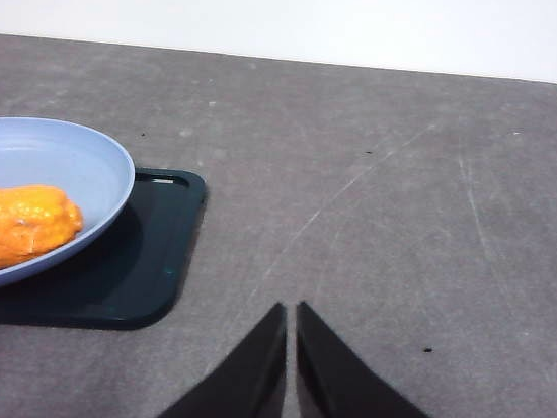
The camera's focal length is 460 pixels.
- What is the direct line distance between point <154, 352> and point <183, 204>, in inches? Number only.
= 5.3
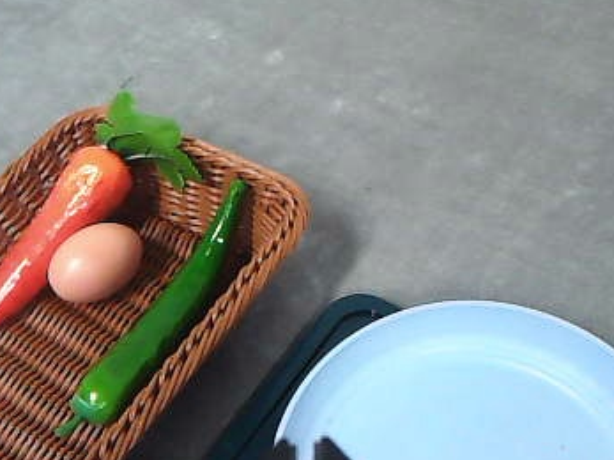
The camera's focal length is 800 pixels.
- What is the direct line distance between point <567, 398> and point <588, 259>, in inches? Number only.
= 4.3
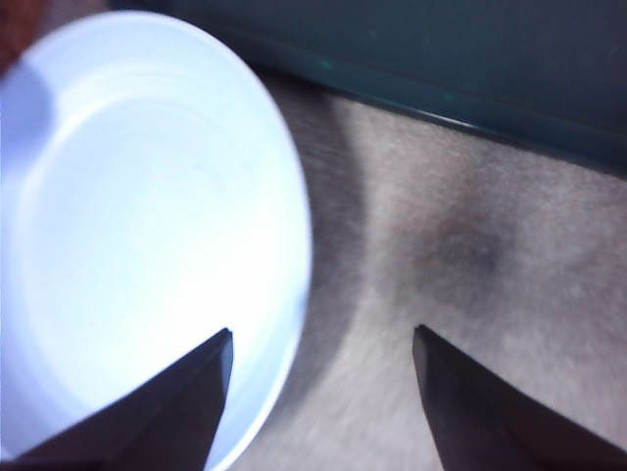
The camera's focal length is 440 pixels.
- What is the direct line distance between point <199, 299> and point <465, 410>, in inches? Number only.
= 5.0
